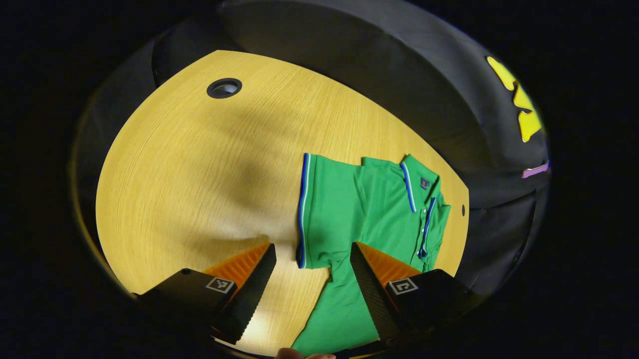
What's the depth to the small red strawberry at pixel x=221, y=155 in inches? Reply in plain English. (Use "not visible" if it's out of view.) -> not visible
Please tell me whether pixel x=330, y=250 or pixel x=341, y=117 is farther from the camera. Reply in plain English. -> Of pixel x=330, y=250 and pixel x=341, y=117, the one with the larger depth is pixel x=341, y=117.
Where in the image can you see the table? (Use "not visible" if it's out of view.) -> x=199, y=164
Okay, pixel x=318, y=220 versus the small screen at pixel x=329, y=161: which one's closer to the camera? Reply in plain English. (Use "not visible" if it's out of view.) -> not visible
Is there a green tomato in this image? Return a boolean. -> false
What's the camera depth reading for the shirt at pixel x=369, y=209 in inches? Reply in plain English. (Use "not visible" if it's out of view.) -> The distance between the camera and the shirt at pixel x=369, y=209 comes out to 8.8 inches.
